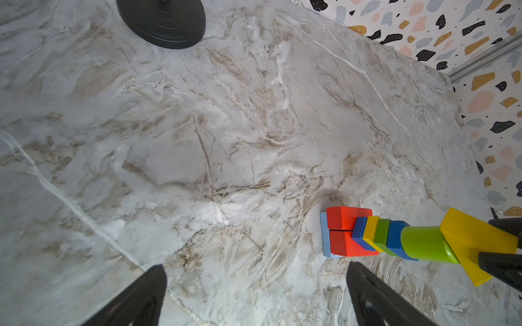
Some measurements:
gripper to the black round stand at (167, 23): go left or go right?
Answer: Left
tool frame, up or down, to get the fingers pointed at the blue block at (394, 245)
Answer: Down
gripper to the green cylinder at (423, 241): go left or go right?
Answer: Right
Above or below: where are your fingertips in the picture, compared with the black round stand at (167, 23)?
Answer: Below
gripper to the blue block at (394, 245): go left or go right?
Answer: Right
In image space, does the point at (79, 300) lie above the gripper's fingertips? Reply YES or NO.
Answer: NO
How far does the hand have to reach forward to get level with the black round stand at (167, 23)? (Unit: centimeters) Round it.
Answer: 25 centimeters
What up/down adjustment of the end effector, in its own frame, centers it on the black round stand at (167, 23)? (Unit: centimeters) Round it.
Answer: Up: 14 centimeters
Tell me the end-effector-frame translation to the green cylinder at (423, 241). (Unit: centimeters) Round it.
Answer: Right: 16 centimeters / down: 5 centimeters / forward: 6 centimeters
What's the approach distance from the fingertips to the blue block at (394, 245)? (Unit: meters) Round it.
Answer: 0.08 meters
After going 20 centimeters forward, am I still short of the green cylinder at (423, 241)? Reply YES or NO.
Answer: NO
